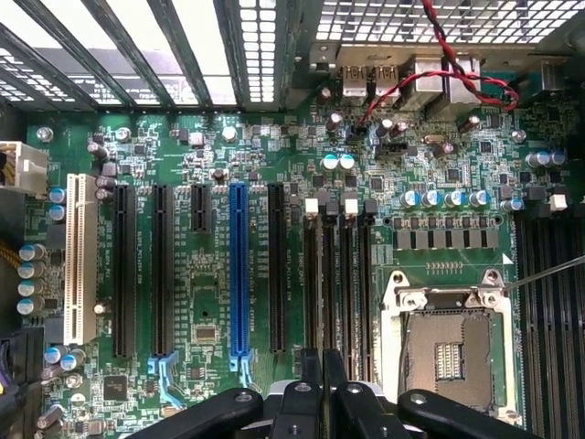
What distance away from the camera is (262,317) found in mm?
199

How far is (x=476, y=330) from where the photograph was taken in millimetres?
204

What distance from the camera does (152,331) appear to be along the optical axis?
0.609ft

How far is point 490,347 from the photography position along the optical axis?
0.666 ft

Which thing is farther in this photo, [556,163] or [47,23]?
[556,163]

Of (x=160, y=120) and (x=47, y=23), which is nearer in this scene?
(x=47, y=23)

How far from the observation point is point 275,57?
147 millimetres

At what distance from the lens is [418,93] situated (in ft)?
0.613

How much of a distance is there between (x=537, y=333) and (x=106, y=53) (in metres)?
0.263

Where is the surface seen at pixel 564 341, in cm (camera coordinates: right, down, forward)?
(15.6, 6.7, 20.4)

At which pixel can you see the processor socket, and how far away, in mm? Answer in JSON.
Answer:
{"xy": [449, 352], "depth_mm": 202}

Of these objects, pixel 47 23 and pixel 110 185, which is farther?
pixel 110 185

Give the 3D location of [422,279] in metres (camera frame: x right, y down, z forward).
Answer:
(0.075, 0.032, 0.205)

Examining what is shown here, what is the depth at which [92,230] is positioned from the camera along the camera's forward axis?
0.188 m

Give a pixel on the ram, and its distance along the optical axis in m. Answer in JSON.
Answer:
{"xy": [329, 283], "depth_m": 0.200}

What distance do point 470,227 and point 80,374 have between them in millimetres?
231

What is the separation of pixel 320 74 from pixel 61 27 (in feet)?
0.401

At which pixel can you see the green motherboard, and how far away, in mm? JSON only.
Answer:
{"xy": [210, 146], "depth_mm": 203}

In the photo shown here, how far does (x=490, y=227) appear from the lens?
0.209 meters

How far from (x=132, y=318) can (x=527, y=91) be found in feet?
0.829
